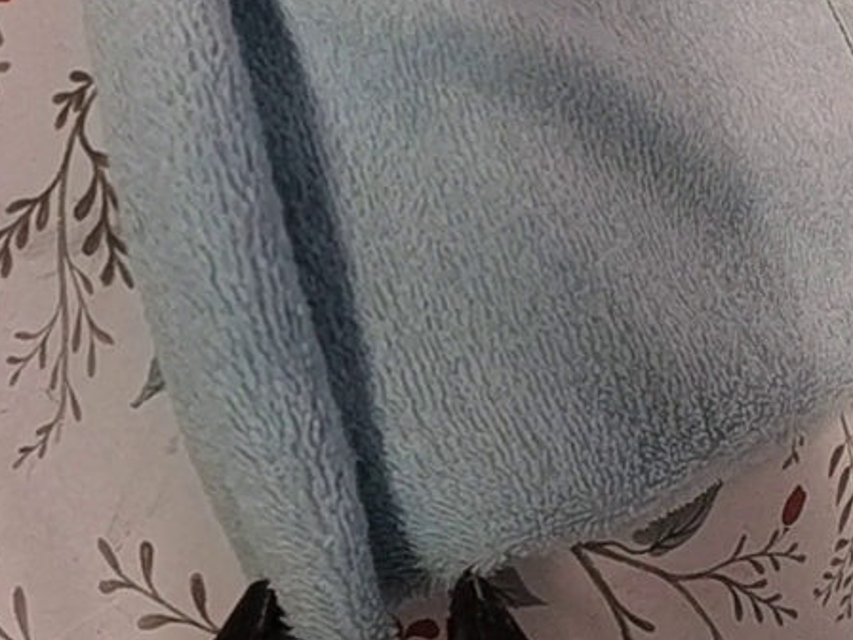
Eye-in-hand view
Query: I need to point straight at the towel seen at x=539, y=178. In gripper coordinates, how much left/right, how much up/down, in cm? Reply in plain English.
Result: It's 3.1 centimeters right and 5.4 centimeters up.
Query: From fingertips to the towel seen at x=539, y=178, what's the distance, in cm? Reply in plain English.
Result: Approximately 7.9 centimeters.
